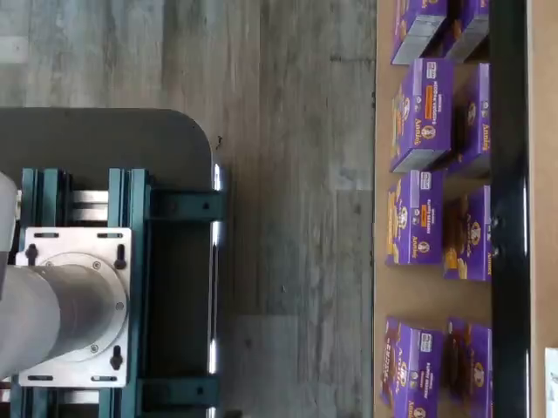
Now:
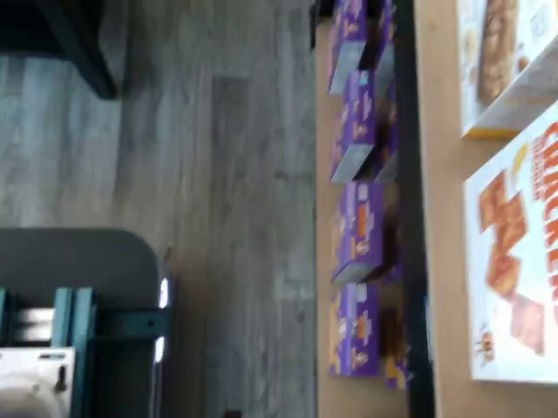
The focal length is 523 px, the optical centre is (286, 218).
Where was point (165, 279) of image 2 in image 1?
[217, 166]
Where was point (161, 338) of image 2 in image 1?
[217, 221]
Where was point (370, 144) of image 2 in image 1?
[441, 16]
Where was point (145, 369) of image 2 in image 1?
[202, 252]
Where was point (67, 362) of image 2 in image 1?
[125, 241]
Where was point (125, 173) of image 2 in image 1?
[171, 57]
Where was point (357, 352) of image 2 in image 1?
[419, 241]
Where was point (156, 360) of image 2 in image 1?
[213, 243]
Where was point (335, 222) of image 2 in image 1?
[397, 106]
